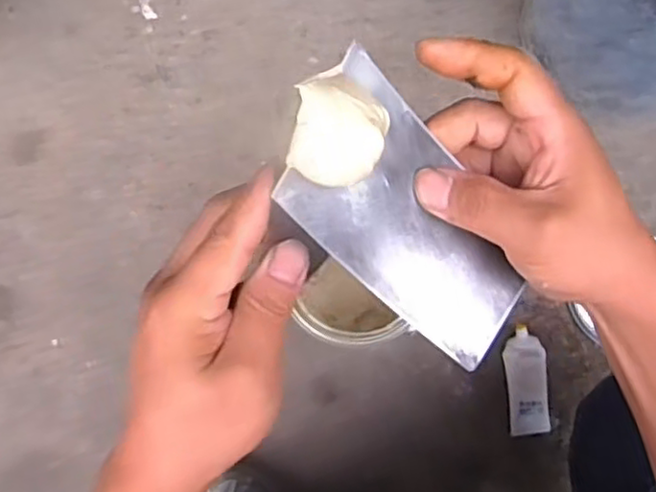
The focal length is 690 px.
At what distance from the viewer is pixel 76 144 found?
910mm

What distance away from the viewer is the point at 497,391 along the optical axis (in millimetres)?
816

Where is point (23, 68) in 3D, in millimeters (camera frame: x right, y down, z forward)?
(-404, -242, 964)

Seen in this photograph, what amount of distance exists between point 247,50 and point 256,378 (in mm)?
699

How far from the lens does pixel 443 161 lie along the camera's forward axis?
0.309 metres

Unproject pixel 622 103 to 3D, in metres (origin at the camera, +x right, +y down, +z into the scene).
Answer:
(0.355, -0.172, 0.782)

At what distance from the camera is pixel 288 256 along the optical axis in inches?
11.68

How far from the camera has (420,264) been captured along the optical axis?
1.001ft

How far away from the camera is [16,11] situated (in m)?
0.981

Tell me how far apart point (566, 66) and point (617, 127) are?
0.379ft

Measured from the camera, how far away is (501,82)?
0.285m

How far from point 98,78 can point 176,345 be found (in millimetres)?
744

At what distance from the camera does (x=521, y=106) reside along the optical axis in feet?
0.937

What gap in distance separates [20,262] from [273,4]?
1.512 feet

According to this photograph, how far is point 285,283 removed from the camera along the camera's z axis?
11.65 inches

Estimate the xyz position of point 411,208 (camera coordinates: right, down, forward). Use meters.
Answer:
(0.039, -0.017, 0.303)

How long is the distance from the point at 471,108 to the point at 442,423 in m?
0.583
